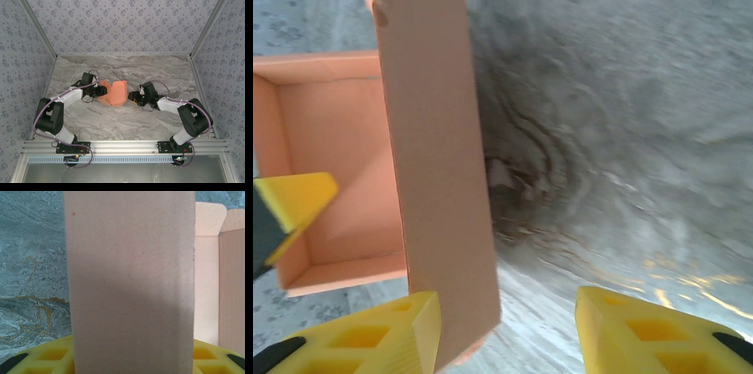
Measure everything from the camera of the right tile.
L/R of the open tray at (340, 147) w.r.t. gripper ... Left
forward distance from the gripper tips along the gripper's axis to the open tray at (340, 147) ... 0.135 m
